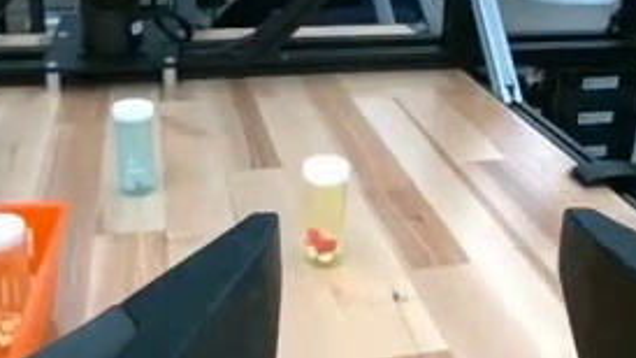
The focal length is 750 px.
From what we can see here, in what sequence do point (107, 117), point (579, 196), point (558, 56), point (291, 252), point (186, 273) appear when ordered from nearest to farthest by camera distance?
point (186, 273) < point (291, 252) < point (579, 196) < point (107, 117) < point (558, 56)

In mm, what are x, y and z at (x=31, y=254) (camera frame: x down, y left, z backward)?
(35, 136, -370)

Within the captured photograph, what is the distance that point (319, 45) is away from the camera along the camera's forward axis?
797 mm

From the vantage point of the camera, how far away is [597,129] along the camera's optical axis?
86.3cm

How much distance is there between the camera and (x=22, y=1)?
2571 mm

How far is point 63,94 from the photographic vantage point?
70.0 cm

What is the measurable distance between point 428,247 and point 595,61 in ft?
1.539

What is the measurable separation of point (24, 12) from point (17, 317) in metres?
2.410

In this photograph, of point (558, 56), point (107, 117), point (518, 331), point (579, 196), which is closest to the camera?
point (518, 331)

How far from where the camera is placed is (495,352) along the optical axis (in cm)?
38.0

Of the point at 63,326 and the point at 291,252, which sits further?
the point at 291,252

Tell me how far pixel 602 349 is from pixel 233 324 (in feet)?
0.146

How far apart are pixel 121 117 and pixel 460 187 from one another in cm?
24.2

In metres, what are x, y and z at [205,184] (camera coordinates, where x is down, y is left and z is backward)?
(0.003, 0.079, -0.544)

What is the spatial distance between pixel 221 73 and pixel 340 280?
375mm

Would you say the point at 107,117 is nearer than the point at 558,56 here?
Yes

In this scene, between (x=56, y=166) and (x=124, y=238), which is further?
(x=56, y=166)

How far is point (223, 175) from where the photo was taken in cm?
55.6

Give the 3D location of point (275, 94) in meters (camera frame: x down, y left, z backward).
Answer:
(-0.081, 0.040, -0.714)

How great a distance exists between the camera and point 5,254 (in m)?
0.352

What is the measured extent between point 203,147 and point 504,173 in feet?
0.772

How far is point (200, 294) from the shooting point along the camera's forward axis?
0.080 metres

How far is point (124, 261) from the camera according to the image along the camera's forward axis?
451mm
